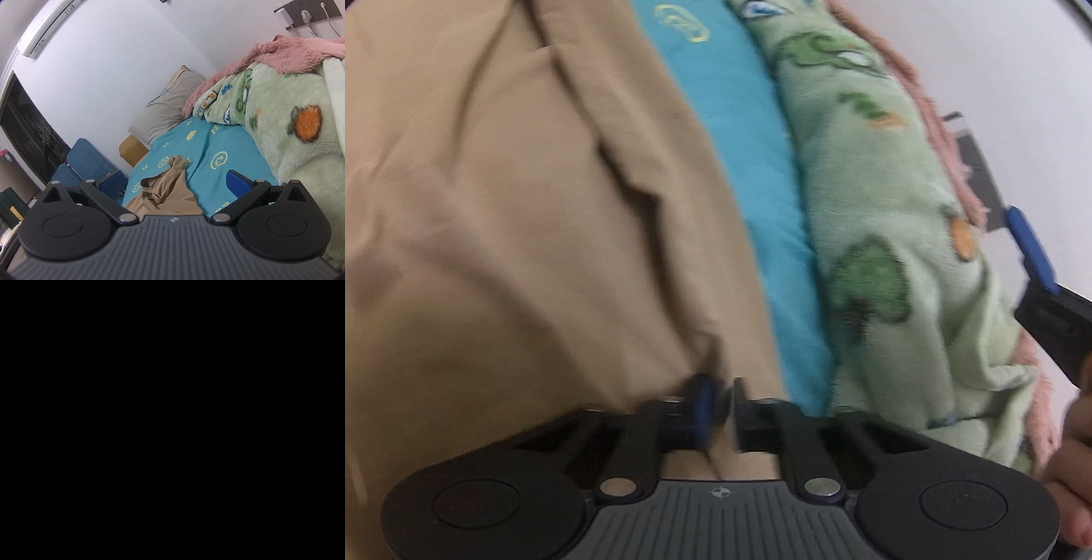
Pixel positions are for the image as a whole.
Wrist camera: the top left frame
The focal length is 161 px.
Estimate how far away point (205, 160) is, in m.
0.562
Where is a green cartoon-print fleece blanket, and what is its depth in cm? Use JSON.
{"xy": [280, 120], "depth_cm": 20.1}
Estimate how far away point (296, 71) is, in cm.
21.2
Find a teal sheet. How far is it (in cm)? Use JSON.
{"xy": [215, 150], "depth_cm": 55.4}
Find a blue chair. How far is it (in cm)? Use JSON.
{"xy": [86, 163], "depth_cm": 135.7}
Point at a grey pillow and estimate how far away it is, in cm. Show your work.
Position in the image: (166, 112)
Edges: (139, 141), (199, 74)
Size in pixels = sqrt((199 - 139)^2 + (141 - 74)^2) = 90 px
Real size: about 66.6 cm
Distance from the camera = focal length * real size / size in pixels = 161 * 66.6 / 90 = 119.1 cm
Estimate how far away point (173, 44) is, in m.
1.196
